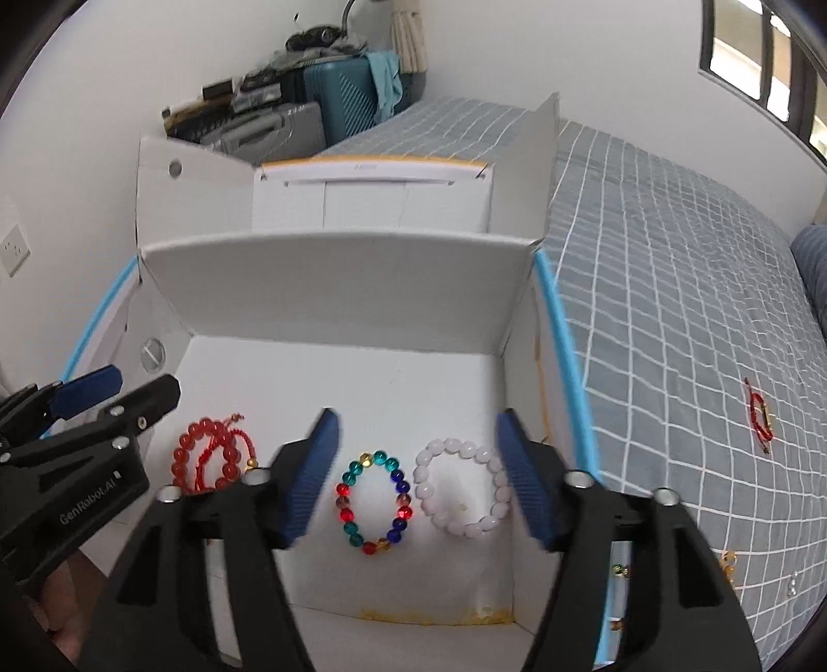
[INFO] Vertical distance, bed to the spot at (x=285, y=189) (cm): 5.6
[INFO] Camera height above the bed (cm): 22.3
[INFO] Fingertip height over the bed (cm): 10.1
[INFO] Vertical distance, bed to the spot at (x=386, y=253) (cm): 10.3
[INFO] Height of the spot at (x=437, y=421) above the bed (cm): 0.0
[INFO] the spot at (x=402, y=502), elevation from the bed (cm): 0.0
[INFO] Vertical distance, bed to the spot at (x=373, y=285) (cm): 7.3
